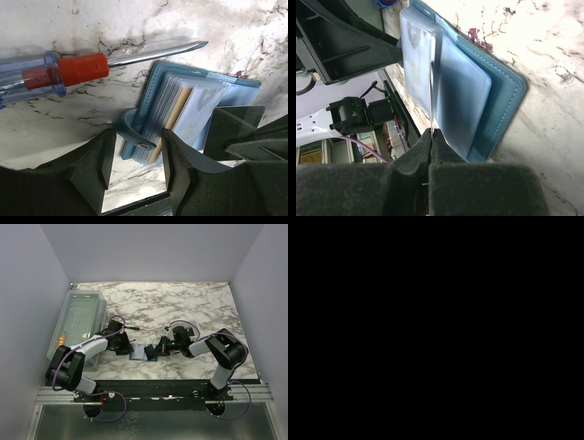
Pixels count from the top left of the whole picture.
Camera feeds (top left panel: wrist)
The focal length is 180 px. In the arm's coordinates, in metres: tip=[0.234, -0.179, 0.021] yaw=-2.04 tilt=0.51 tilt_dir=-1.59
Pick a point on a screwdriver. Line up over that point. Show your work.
Screwdriver: at (67, 74)
Going straight down, the gripper lands at: (137, 132)
Error right in the picture ≈ -0.041 m
Error up in the picture ≈ 0.067 m
Picture right, in the arm's axes = (cos(yaw), sin(yaw)) = (cos(-2.04), sin(-2.04)) = (-0.452, -0.892)
Picture up, in the arm's axes = (-sin(yaw), cos(yaw)) = (0.892, -0.452)
Move = error right * picture right + error up * picture up = -0.041 * (-0.452, -0.892) + 0.067 * (0.892, -0.452) = (0.078, 0.006) m
Goal = tip + move = (0.234, -0.179) + (0.078, 0.006) = (0.312, -0.173) m
Length of the move = sqrt(0.078^2 + 0.006^2) = 0.078 m
Lined up before moving (within 0.02 m)? 0.078 >= 0.02, so no
